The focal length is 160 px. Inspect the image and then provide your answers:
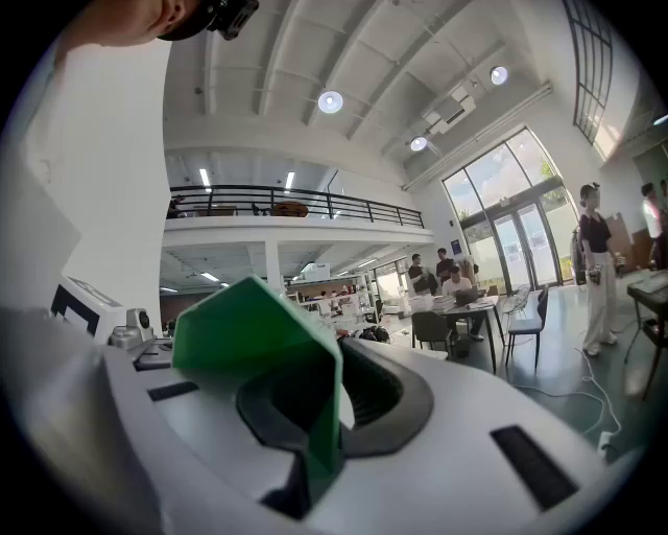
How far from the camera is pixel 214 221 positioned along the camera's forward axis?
2300mm

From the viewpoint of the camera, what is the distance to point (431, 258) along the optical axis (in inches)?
205.39

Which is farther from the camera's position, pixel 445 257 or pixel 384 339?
pixel 445 257

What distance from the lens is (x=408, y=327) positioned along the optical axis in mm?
3932

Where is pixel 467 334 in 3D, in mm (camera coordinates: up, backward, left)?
(-1229, -2094, -2190)

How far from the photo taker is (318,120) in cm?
387.1

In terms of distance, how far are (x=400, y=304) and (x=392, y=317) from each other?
609mm

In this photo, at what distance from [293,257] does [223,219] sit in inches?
97.29

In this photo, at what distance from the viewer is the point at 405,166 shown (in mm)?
5622

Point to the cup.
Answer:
(254, 327)

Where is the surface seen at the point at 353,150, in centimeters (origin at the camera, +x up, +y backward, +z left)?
(371.5, -462.2, -51.8)

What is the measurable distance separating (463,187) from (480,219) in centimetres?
122.5

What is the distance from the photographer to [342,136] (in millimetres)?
4483

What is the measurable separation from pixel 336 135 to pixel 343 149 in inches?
24.28

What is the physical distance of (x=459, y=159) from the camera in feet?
12.570

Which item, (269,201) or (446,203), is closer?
(269,201)

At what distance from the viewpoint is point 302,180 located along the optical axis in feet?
18.644

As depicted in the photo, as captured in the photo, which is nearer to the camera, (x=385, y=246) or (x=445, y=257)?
(x=445, y=257)
